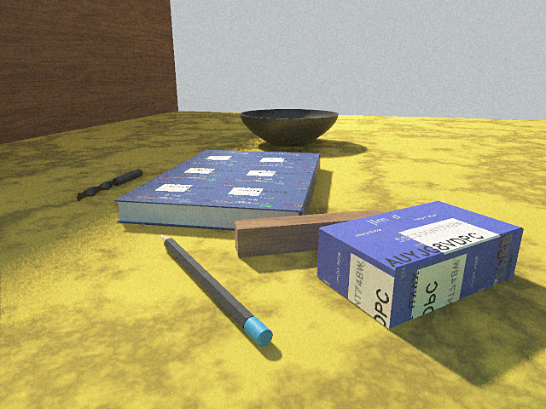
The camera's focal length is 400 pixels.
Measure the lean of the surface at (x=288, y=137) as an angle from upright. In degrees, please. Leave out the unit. 52
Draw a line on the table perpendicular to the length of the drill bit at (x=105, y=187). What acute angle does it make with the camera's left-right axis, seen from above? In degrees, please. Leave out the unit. 16
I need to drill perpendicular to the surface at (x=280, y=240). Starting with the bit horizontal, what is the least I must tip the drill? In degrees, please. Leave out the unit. 0
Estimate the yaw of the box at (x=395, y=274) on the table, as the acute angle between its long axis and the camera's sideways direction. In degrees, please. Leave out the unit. 29
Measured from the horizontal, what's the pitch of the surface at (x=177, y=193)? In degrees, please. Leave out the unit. 0
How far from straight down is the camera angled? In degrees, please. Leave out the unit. 71
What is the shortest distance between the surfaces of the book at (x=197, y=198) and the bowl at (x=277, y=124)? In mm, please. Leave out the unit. 89
